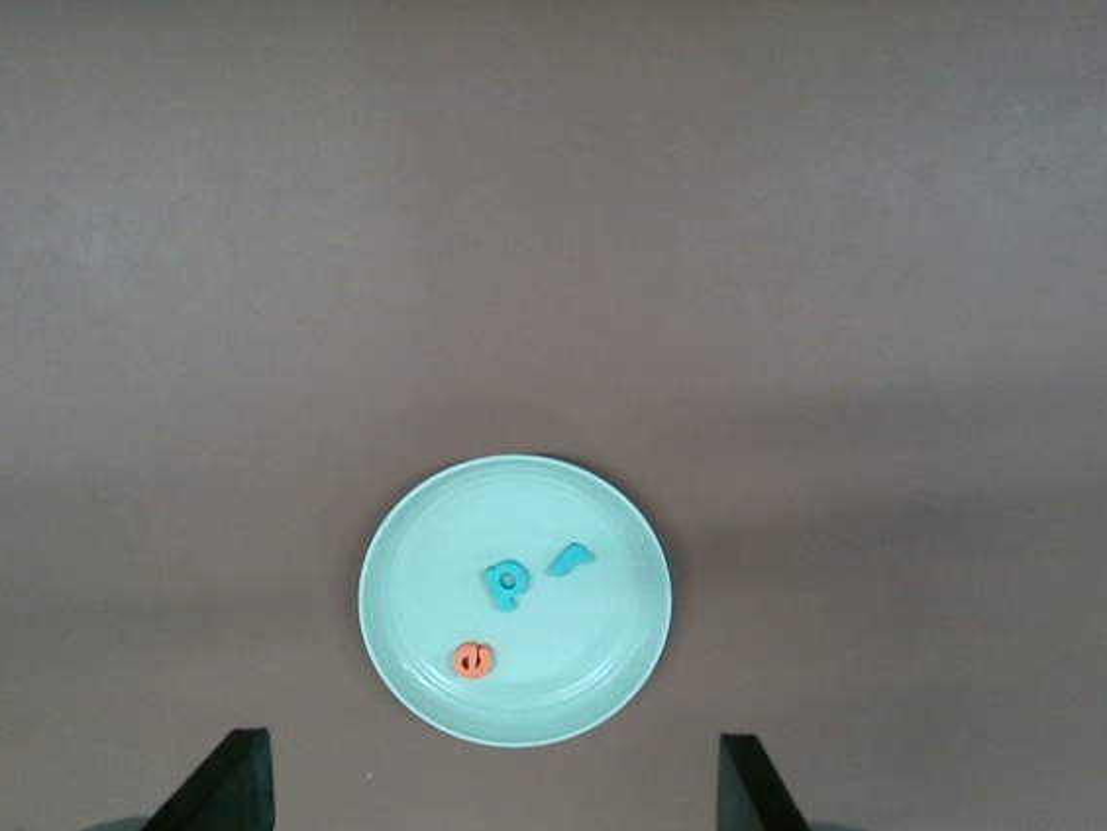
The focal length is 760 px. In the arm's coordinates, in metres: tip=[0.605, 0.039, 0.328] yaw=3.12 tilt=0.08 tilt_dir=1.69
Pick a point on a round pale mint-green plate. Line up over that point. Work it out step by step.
Round pale mint-green plate: pixel (579, 639)
Going straight down, the gripper lands at: (524, 470)
Gap right in the picture ~ 0.036 m
Gap up in the picture ~ -0.118 m
Picture right, in the arm's axes = (cos(yaw), sin(yaw)) = (cos(3.12), sin(3.12)) = (-1.000, 0.022)
Picture up, in the arm's axes = (-sin(yaw), cos(yaw)) = (-0.022, -1.000)
Move = gap right * picture right + gap up * picture up = 0.036 * (-1.000, 0.022) + (-0.118) * (-0.022, -1.000) = (-0.033, 0.119) m
Goal = tip + move = (0.605, 0.039) + (-0.033, 0.119) = (0.572, 0.158) m
Distance to move = sqrt((-0.033)**2 + 0.119**2) = 0.123 m
Lined up before moving (within 0.02 m)? 0.123 >= 0.02, so no
